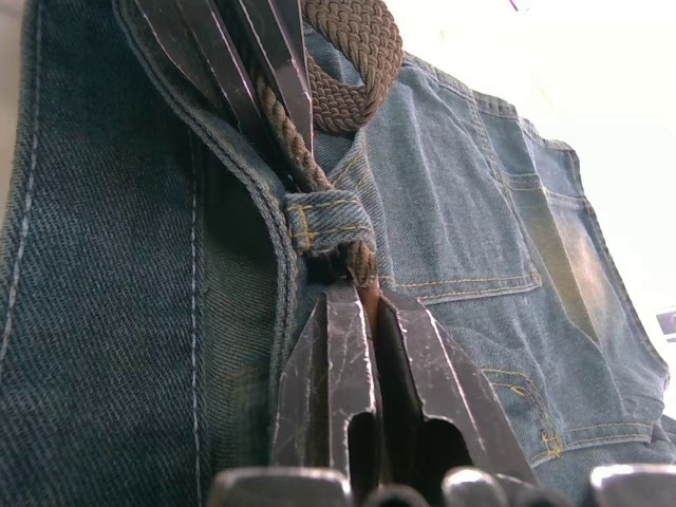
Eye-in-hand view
The 3D distance between the spot at pixel x=77, y=289 and the spot at pixel x=355, y=391 comes to 0.066 m.
The distance between the lens and the spot at pixel x=58, y=142 is 0.096 m.
From the lens, the spot at pixel x=408, y=394 is about 0.064 m away.
